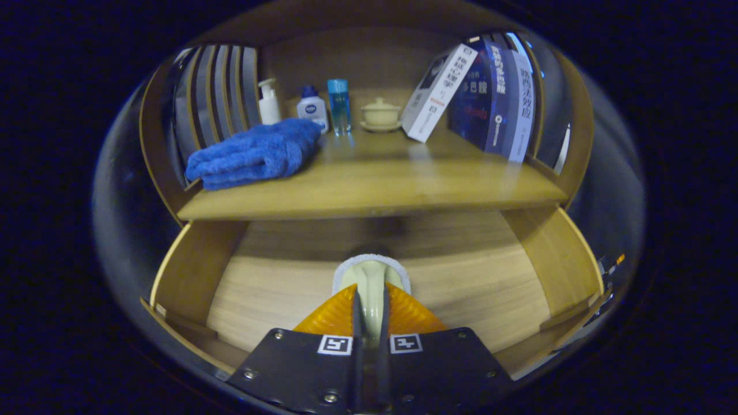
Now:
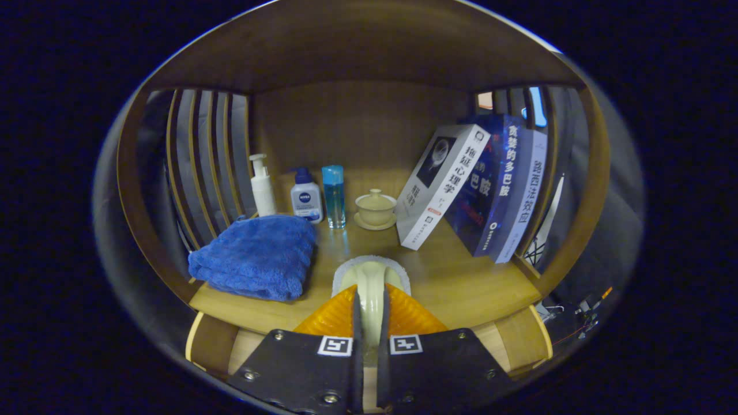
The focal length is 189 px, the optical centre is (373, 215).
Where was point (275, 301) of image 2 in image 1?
[269, 179]
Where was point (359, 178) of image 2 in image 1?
[364, 96]
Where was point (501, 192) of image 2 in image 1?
[498, 90]
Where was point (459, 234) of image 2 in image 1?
[467, 138]
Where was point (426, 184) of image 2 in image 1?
[427, 87]
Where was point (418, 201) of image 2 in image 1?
[421, 101]
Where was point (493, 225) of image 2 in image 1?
[498, 118]
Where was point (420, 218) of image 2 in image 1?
[424, 108]
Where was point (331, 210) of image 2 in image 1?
[337, 119]
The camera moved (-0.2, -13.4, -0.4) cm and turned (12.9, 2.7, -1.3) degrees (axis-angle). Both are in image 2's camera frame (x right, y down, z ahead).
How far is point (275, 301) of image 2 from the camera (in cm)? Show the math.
Match in image 1: (269, 179)
Lens distortion: too large to triangulate
Estimated depth ≈ 20.0 cm
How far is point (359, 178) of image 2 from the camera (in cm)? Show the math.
Match in image 1: (364, 96)
Lens distortion: too large to triangulate
Estimated depth ≈ 43.4 cm
